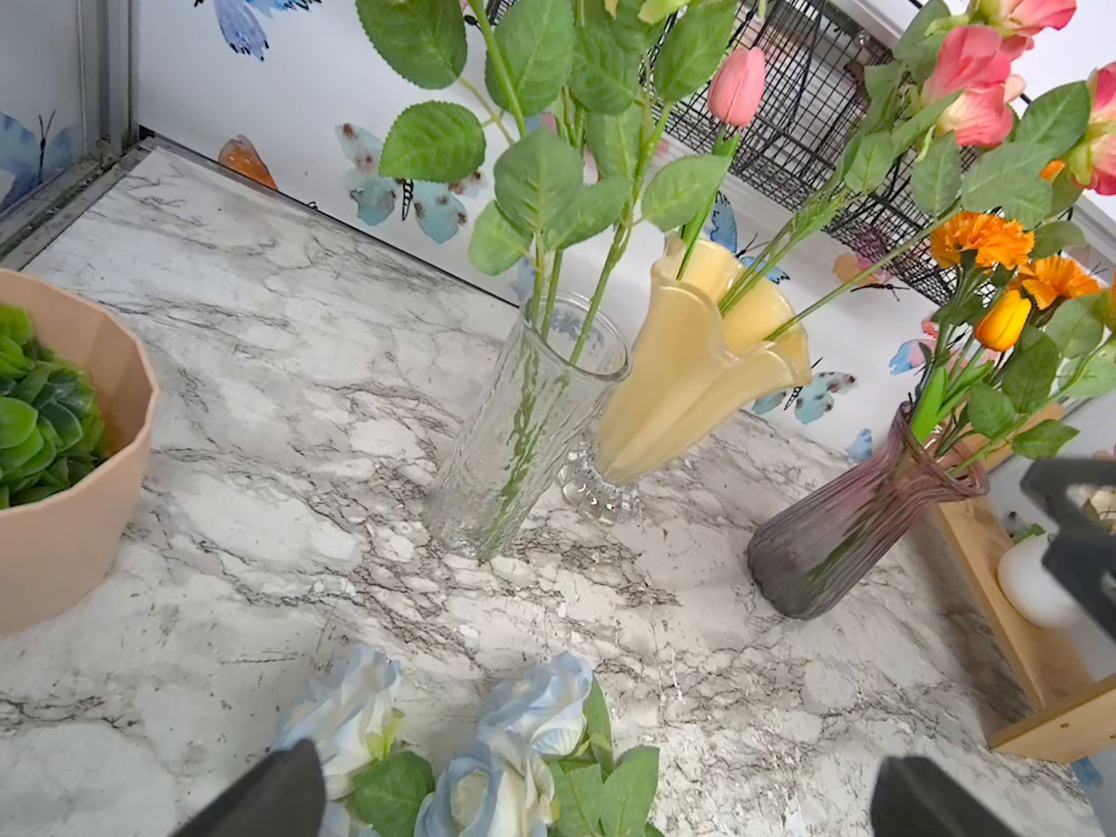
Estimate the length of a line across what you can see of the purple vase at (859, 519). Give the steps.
True span ≈ 19.7 cm
Endpoints: (767, 598), (934, 457)
Apparent span = √((934 − 767)² + (598 − 457)²) = 219 px
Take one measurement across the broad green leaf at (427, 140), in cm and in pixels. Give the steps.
True span ≈ 4.4 cm
Endpoints: (387, 138), (485, 145)
Apparent span = √((485 − 387)² + (145 − 138)²) = 98 px
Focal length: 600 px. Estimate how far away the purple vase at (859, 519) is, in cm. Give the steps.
Depth = focal length × true span / apparent span = 600 × 19.7 / 219 = 54.0 cm
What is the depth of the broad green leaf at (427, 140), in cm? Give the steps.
Depth = focal length × true span / apparent span = 600 × 4.4 / 98 = 26.9 cm
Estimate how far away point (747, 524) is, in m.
0.673
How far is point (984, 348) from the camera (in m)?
0.508
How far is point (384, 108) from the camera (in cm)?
58.3
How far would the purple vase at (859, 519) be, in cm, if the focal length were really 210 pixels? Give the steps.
Depth = focal length × true span / apparent span = 210 × 19.7 / 219 = 18.9 cm
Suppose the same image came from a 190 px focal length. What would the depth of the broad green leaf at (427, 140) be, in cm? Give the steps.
Depth = focal length × true span / apparent span = 190 × 4.4 / 98 = 8.5 cm
